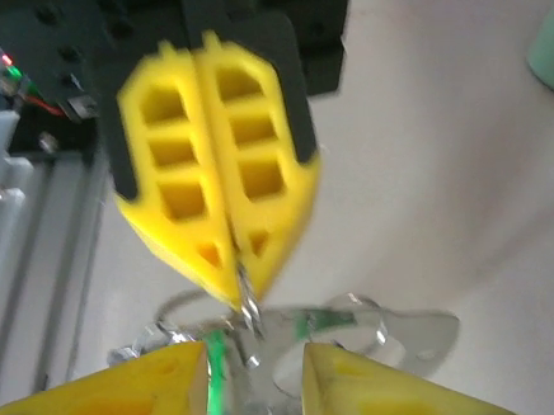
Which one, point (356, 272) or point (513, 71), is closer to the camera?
point (356, 272)

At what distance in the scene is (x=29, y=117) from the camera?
15.23 inches

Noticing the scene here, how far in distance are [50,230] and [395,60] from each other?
1.026ft

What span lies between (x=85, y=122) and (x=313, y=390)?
352 mm

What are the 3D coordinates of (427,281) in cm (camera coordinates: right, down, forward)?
(9.5, 4.6, 32.2)

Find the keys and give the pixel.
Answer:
[215, 387]

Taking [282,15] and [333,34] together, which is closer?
[282,15]

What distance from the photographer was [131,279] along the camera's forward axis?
1.059 ft

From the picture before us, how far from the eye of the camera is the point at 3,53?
1.443ft

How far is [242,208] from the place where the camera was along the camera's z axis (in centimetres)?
11.8

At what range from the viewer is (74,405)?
6.8 centimetres

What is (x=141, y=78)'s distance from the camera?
0.389ft

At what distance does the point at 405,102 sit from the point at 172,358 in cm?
36.4

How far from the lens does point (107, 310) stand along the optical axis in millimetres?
311

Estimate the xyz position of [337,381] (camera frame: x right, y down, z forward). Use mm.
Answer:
(9, 26, 76)

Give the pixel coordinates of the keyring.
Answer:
[249, 307]

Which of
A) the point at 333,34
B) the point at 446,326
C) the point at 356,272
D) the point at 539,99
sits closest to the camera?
the point at 333,34

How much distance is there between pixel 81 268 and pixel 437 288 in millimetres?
231

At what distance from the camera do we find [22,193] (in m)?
0.359
